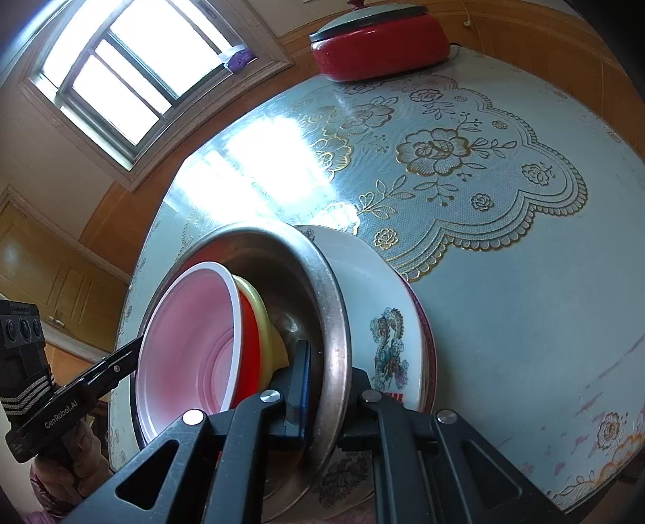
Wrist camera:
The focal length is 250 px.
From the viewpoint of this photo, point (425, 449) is 6 centimetres away.
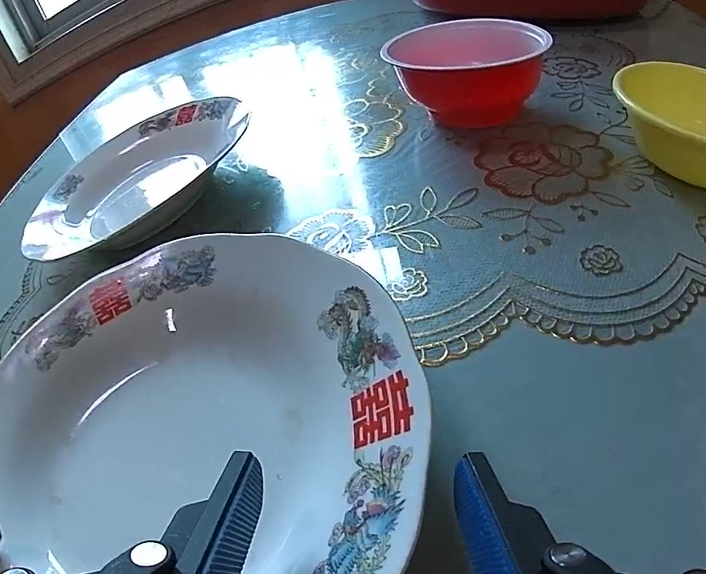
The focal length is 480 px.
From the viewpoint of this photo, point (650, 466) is 13 centimetres away.
